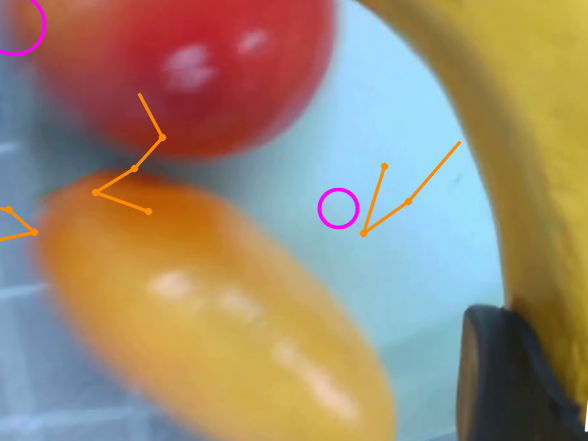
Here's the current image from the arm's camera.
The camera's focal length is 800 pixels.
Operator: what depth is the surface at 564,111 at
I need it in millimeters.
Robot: It's 79 mm away.
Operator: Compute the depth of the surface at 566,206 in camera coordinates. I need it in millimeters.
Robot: About 83 mm.
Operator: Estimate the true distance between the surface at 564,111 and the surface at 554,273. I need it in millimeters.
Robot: Close to 19 mm.
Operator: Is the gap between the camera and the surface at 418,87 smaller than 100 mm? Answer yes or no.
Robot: no
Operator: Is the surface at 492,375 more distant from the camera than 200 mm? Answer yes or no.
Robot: no
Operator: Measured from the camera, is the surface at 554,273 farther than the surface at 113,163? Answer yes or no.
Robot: no
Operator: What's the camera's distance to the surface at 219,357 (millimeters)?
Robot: The depth is 192 mm.
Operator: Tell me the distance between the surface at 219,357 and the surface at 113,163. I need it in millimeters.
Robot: Looks like 65 mm.
